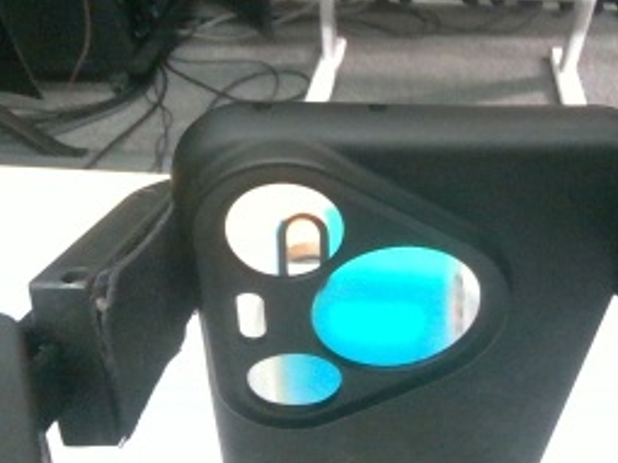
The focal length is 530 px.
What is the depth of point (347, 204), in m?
0.077
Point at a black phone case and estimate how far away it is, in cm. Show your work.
Pixel: (413, 289)
Endpoints: (199, 287), (614, 287)
Apparent span = 614 − 199 = 415 px
Real span ≈ 6.8 cm
Distance from the camera = focal length × real span ÷ apparent span = 530 × 6.8 ÷ 415 = 8.7 cm
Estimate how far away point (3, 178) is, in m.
0.429
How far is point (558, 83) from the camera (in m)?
1.596
